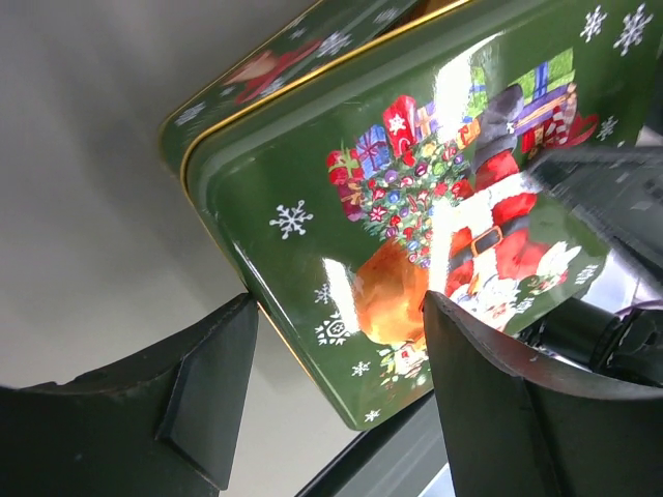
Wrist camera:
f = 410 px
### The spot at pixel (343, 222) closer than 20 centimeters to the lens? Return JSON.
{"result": true}

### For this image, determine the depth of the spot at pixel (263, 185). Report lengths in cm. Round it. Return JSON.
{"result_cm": 11}

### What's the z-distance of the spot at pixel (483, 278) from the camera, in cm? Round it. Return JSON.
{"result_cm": 17}

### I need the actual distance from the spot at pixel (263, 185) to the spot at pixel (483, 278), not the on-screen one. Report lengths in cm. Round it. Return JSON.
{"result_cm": 11}

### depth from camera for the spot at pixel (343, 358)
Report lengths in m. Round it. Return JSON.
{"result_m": 0.16}

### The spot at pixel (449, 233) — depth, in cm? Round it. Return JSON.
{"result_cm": 15}

